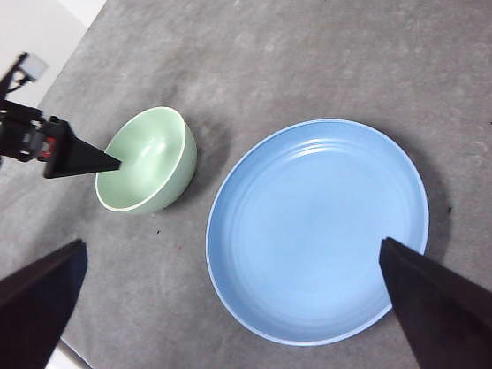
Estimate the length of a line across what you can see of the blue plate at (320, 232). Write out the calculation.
True size ≈ 19.5 cm
Opposite edges: (254, 333), (376, 129)
Size in pixels = √((376 − 254)² + (333 − 129)²) = 238 px
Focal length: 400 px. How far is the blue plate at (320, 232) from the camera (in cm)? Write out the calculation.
Distance = focal length × true size ÷ size in pixels = 400 × 19.5 ÷ 238 = 32.8 cm
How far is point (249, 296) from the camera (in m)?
0.346
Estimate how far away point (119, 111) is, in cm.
63.6
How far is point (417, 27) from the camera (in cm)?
40.4
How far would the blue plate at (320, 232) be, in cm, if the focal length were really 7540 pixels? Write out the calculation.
Distance = focal length × true size ÷ size in pixels = 7540 × 19.5 ÷ 238 = 617.8 cm
